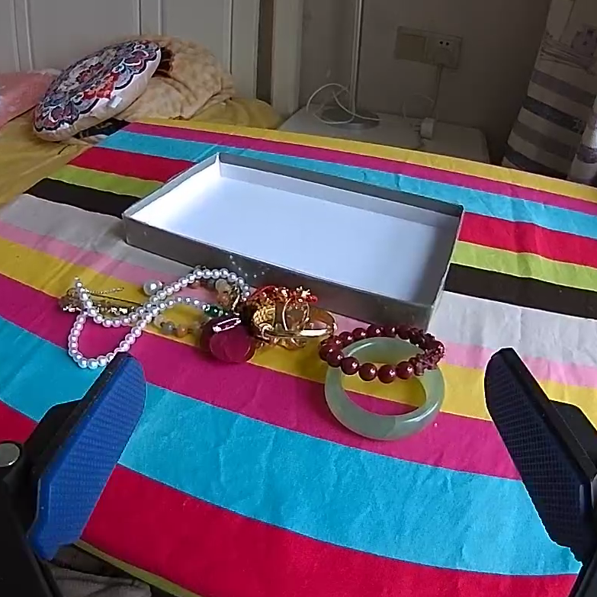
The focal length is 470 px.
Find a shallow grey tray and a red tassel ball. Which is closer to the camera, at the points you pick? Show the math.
Shallow grey tray: at (160, 239), depth ≈ 40.6 cm
Red tassel ball: at (230, 344), depth ≈ 30.9 cm
Comparison: 30.9 < 40.6
Closer to the camera: red tassel ball
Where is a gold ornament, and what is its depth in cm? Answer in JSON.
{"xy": [282, 319], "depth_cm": 32.6}
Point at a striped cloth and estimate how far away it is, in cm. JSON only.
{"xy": [313, 462], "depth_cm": 25.5}
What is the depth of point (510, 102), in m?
1.169
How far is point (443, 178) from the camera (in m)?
0.587
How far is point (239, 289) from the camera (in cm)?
36.8
